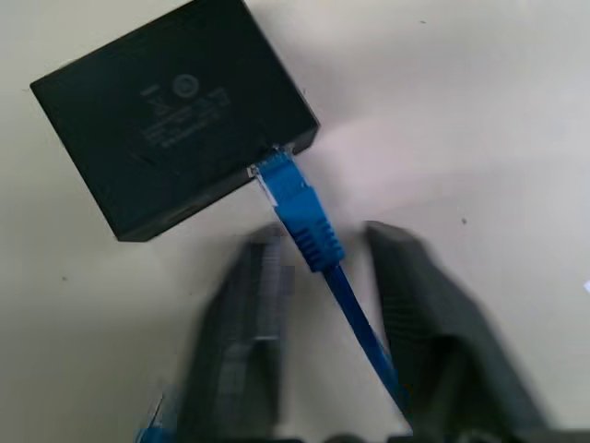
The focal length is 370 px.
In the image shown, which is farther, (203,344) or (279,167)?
(279,167)

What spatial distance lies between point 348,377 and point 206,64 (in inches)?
3.38

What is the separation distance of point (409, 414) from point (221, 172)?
2.64 inches

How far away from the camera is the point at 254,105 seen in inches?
3.51

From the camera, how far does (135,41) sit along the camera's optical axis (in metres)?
0.089

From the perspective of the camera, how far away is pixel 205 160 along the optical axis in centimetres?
8.7

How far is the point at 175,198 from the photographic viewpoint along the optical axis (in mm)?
86

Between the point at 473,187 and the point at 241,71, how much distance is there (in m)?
0.073

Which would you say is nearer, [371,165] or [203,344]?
[203,344]

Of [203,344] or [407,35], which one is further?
[407,35]

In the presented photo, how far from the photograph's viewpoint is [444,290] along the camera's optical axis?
0.070m

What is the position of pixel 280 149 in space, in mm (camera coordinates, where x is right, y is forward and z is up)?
(-2, 90, 18)

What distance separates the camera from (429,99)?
108mm

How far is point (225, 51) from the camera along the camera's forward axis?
0.294ft

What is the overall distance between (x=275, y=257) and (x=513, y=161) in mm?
78

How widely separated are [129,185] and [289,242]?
44mm

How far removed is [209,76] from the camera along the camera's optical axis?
0.089 meters

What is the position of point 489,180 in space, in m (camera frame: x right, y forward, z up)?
(0.059, 0.106, 0.012)

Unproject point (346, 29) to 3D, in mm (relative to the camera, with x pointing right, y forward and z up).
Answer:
(17, 110, 58)

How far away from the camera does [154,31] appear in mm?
89

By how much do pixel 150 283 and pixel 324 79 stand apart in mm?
77
